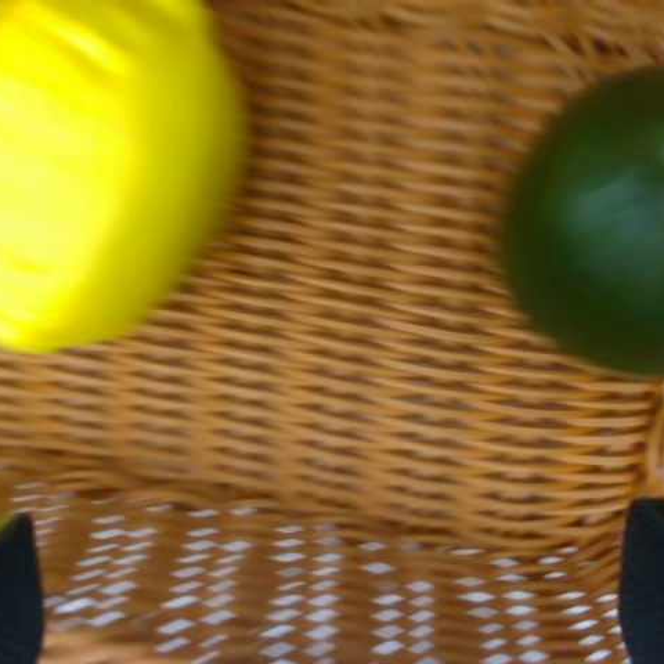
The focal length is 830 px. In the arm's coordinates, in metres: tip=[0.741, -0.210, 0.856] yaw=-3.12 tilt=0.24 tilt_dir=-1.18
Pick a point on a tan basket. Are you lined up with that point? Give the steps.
Tan basket: pixel (336, 462)
Spot straight below the gripper: (351, 383)
Offset right in the picture ≈ -0.004 m
Offset up in the picture ≈ -0.023 m
Picture right, in the arm's axes = (cos(yaw), sin(yaw)) = (cos(-3.12), sin(-3.12)) = (-1.000, -0.022)
Picture up, in the arm's axes = (-sin(yaw), cos(yaw)) = (0.022, -1.000)
Move = offset right × picture right + offset up × picture up = -0.004 × (-1.000, -0.022) + (-0.023) × (0.022, -1.000) = (0.003, 0.023) m
Goal = tip + move = (0.741, -0.210) + (0.003, 0.023) = (0.744, -0.187) m
Length of the move = √(0.003² + 0.023²) = 0.023 m
Lined up (within 0.02 m)? 0.023 ≥ 0.02, so no
